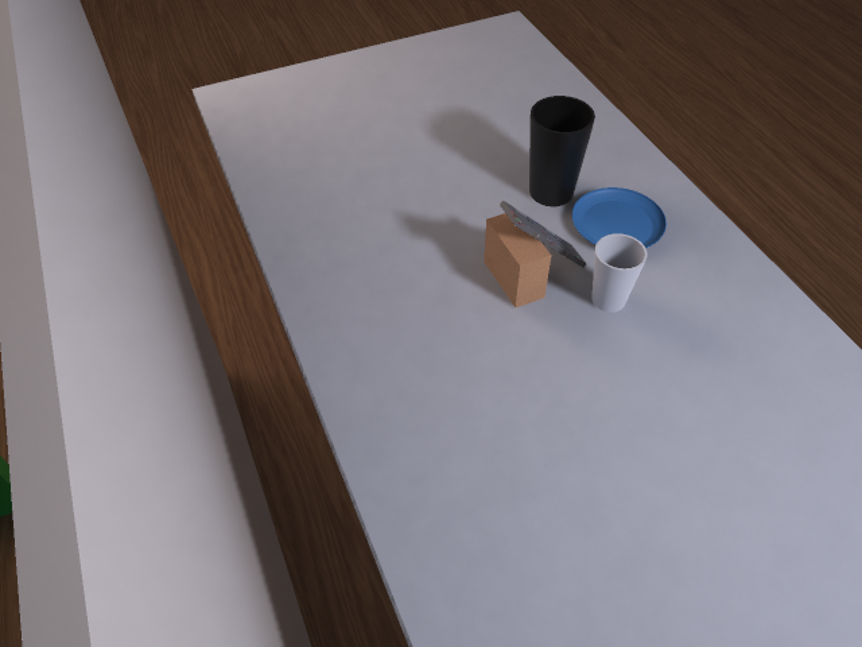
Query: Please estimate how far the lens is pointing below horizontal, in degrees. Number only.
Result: 51
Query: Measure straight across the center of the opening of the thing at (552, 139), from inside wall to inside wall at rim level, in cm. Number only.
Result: 9
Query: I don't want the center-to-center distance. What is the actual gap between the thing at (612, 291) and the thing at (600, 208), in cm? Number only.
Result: 6
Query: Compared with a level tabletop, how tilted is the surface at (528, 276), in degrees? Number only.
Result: 90
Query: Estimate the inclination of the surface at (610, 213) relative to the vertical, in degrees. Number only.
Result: 90
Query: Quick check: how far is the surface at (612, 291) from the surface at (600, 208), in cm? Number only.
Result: 22
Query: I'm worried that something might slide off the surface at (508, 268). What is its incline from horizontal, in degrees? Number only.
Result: 90
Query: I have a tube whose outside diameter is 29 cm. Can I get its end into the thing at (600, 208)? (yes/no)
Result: No.
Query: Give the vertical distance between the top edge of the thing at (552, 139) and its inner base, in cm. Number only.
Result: 15
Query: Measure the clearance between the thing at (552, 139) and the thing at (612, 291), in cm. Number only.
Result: 16
